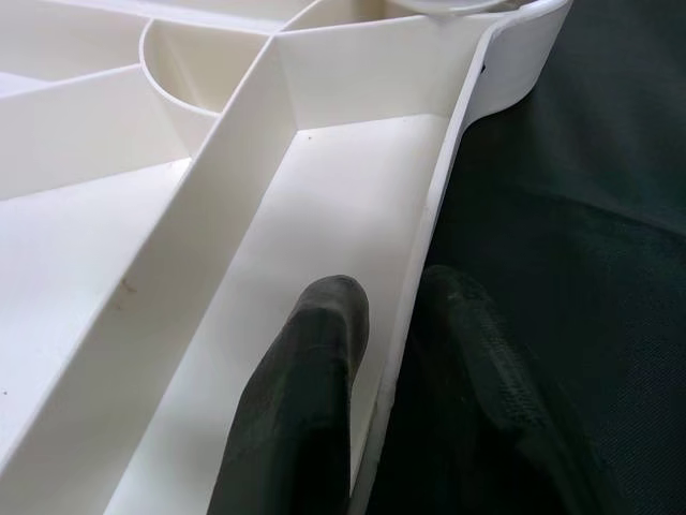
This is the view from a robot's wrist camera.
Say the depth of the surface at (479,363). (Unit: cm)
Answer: 6 cm
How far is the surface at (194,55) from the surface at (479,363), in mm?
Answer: 161 mm
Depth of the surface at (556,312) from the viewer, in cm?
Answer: 12 cm
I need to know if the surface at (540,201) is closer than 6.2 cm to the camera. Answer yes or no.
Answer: No
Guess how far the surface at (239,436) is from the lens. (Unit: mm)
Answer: 61 mm
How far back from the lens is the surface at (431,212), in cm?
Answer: 9 cm
